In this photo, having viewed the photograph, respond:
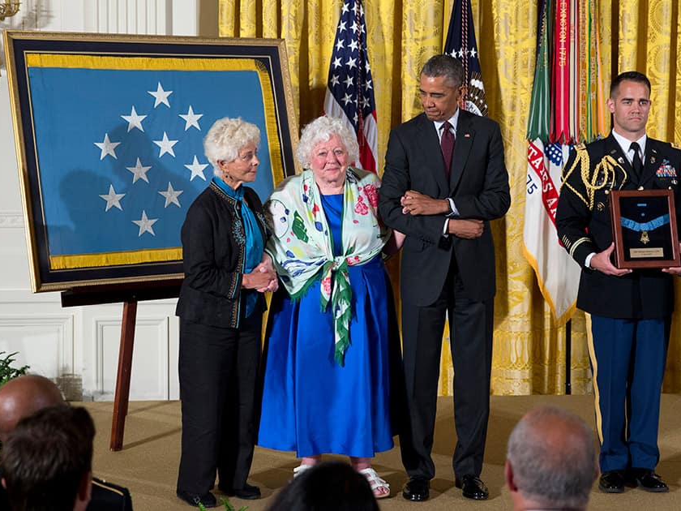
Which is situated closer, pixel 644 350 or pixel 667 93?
pixel 644 350

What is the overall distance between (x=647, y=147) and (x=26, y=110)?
267 cm

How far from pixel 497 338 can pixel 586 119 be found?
4.70 ft

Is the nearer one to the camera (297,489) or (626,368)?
(297,489)

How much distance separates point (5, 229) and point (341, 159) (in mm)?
2694

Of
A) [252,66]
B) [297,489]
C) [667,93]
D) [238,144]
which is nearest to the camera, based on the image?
[297,489]

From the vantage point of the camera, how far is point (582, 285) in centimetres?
440

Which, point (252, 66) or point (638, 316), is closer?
point (638, 316)

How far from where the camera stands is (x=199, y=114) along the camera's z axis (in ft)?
16.2

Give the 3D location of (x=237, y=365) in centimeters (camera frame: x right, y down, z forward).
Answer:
(-41, 44, 418)

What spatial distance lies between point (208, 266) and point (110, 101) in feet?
3.92

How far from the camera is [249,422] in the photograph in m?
4.22

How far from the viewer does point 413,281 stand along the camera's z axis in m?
4.24

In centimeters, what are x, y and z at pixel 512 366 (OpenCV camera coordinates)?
(105, 68, 633)

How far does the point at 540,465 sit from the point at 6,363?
3994 millimetres

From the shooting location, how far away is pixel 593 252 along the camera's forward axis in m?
4.26

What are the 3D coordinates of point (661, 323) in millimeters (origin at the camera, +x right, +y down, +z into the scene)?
(1334, 281, 4299)

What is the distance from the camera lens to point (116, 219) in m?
4.71

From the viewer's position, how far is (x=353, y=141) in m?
4.23

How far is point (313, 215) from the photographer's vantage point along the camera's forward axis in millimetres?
4164

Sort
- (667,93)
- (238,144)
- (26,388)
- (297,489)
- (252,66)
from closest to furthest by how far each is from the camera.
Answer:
1. (297,489)
2. (26,388)
3. (238,144)
4. (252,66)
5. (667,93)

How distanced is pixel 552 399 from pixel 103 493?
4.25m

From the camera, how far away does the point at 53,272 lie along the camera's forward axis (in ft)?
14.8
